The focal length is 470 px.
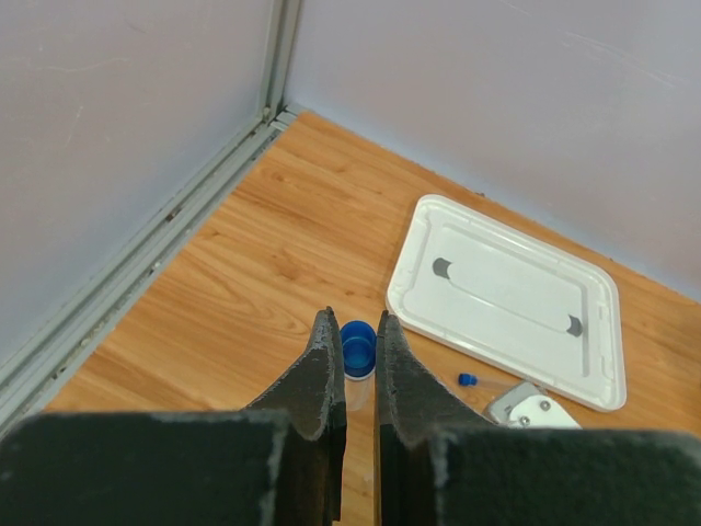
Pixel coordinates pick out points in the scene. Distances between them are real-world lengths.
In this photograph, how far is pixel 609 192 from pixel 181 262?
554mm

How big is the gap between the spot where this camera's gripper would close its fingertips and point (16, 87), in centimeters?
30.6

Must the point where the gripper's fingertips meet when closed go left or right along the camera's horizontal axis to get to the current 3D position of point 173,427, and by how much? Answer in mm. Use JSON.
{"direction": "left", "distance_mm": 17}

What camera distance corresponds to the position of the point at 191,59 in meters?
0.486

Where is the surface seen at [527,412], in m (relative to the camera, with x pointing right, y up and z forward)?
(0.103, -0.087, 0.270)

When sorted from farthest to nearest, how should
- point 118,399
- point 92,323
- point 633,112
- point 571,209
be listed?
1. point 571,209
2. point 633,112
3. point 92,323
4. point 118,399

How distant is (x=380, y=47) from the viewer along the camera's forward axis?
0.617 metres

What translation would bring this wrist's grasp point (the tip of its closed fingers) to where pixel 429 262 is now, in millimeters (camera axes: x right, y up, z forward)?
(93, 20, 425)

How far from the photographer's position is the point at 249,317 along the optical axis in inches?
18.47

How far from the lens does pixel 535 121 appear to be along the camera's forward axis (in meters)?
0.606

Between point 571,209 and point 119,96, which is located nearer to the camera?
point 119,96

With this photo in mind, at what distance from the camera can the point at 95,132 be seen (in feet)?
1.330

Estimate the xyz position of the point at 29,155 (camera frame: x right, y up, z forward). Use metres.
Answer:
(-0.233, 0.078, 0.350)

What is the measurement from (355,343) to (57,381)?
0.390 meters

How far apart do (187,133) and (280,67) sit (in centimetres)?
19.6

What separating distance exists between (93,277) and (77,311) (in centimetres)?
4.1

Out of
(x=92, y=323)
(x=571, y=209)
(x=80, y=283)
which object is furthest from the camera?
(x=571, y=209)

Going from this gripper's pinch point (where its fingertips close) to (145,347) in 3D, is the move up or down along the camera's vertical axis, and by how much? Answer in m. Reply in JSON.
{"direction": "down", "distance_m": 0.056}

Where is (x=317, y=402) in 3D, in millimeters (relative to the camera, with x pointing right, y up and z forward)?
(-6, -23, 80)

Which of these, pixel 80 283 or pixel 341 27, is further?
pixel 341 27

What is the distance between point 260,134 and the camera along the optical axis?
26.44 inches

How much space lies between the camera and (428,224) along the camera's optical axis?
0.611m

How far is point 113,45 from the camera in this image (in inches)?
14.87

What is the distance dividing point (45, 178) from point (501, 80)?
505 millimetres

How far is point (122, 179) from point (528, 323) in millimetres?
473

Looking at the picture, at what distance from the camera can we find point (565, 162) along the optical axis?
629 mm

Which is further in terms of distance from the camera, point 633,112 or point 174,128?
point 633,112
